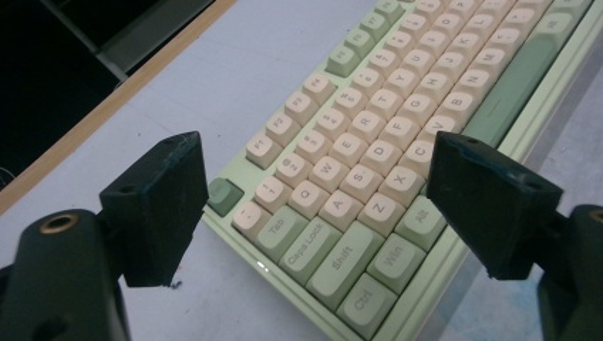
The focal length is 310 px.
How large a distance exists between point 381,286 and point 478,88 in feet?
0.392

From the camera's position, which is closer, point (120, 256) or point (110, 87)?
point (120, 256)

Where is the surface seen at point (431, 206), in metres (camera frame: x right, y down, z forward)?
(0.060, 0.017, 0.144)

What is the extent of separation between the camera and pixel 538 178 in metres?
0.072

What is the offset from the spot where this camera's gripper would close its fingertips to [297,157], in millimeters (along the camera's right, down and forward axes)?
(-7, -3, 72)

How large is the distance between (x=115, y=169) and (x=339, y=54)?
0.772 feet

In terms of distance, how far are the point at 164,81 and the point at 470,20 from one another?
314mm

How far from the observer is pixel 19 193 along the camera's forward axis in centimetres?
35.4

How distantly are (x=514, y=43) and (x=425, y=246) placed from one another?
0.133 meters

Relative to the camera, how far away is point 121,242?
0.072 meters

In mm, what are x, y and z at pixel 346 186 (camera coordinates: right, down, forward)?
(24, 8, 165)

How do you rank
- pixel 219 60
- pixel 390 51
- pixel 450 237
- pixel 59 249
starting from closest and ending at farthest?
pixel 59 249 < pixel 450 237 < pixel 390 51 < pixel 219 60

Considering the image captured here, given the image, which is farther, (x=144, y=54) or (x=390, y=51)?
(x=144, y=54)

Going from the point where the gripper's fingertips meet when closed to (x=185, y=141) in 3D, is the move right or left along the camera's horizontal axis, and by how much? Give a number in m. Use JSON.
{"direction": "left", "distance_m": 0.041}

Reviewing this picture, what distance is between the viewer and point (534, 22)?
0.606 feet

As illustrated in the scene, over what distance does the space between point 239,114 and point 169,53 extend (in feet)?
0.752

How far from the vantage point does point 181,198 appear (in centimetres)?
8.6

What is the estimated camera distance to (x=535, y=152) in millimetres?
169

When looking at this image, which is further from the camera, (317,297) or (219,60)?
(219,60)

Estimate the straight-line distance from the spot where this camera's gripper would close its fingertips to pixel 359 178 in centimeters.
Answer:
6.2

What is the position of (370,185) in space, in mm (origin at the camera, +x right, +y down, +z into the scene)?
(36, 7, 160)

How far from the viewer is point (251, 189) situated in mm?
187

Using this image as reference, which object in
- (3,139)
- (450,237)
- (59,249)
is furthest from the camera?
(3,139)

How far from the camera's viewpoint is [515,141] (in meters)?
0.155

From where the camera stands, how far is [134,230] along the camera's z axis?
71 mm

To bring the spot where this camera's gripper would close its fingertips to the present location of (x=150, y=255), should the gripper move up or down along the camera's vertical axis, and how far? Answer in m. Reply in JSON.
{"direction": "down", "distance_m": 0.025}

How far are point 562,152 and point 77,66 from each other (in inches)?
66.87
